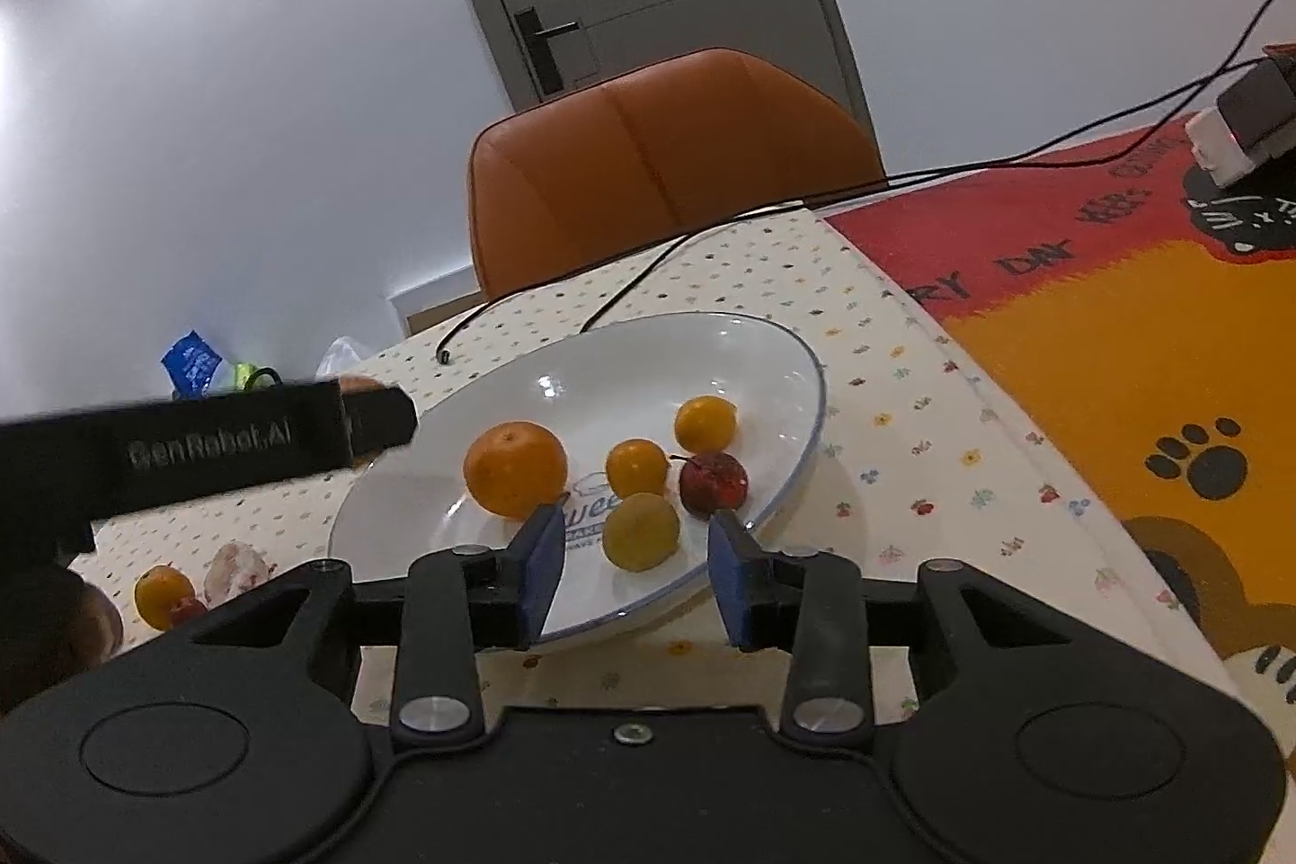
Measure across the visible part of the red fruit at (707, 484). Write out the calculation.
True size ≈ 2.5 cm
Endpoints: (678, 493), (747, 474)
Size in pixels = √((747 − 678)² + (493 − 474)²) = 72 px
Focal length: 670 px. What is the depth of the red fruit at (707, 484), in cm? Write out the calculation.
Depth = focal length × true size / size in pixels = 670 × 2.5 / 72 = 23.3 cm
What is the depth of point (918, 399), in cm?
25.5
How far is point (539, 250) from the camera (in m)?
0.650
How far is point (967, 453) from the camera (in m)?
0.217
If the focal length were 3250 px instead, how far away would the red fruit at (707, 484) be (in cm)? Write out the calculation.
Depth = focal length × true size / size in pixels = 3250 × 2.5 / 72 = 112.8 cm
